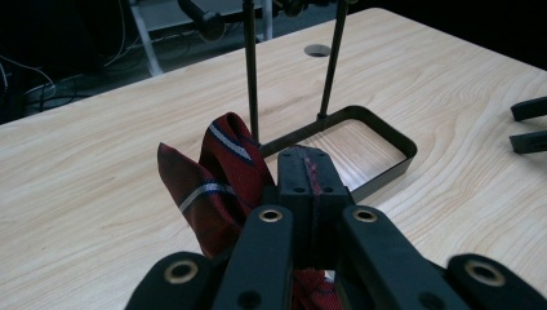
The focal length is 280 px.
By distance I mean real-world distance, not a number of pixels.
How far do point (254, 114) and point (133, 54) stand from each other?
1866 mm

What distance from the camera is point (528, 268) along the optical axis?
0.768 ft

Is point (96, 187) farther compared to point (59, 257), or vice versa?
point (96, 187)

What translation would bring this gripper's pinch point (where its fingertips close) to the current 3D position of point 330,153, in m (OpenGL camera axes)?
(0.055, 0.010, -0.202)

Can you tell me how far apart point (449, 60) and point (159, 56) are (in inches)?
66.87

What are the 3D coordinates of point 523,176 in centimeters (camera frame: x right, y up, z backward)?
(26.9, -2.3, -29.9)

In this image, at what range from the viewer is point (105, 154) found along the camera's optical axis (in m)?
0.33

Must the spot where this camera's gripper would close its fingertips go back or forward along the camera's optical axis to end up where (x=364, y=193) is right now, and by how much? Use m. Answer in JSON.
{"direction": "forward", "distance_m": 0.158}

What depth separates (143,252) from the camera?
0.25 metres

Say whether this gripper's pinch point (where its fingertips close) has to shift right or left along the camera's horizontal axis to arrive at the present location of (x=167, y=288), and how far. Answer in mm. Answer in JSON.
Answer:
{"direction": "left", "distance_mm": 29}

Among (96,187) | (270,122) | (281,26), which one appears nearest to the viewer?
(96,187)

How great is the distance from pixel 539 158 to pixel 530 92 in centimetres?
14.5

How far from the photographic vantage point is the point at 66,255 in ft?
0.81

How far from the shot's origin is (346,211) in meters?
0.07

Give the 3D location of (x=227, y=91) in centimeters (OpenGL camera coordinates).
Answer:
(-6.8, 9.5, -41.4)

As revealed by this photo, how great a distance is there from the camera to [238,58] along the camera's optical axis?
0.48 m

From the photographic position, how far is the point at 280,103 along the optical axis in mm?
391

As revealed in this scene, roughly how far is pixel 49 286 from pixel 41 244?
4.5 centimetres

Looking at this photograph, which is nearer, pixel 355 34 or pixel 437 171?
pixel 437 171

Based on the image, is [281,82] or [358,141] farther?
[281,82]

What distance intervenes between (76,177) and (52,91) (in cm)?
161.9

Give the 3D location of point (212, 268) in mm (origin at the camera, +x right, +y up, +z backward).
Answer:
(-13, -23, -58)

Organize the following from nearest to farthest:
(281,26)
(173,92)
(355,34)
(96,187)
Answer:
1. (96,187)
2. (173,92)
3. (355,34)
4. (281,26)

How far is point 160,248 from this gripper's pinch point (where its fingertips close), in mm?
193

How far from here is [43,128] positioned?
1.190ft

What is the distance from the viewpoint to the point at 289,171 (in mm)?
95

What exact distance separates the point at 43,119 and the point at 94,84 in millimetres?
1426
